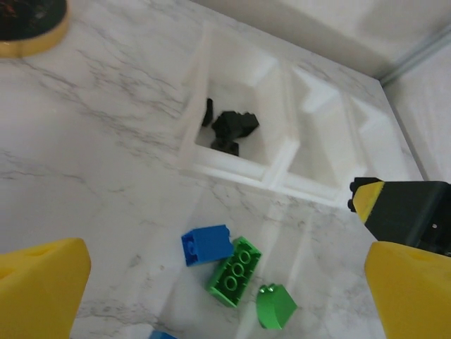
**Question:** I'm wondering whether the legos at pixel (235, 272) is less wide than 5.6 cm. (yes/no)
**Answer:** Yes

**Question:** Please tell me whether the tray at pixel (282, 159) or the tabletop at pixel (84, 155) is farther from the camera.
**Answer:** The tray

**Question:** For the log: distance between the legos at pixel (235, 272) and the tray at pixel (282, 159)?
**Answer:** Approx. 13.7 cm

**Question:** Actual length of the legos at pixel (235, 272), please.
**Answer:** Approx. 6.6 cm

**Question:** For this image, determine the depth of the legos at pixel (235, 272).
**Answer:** Approx. 29.0 cm

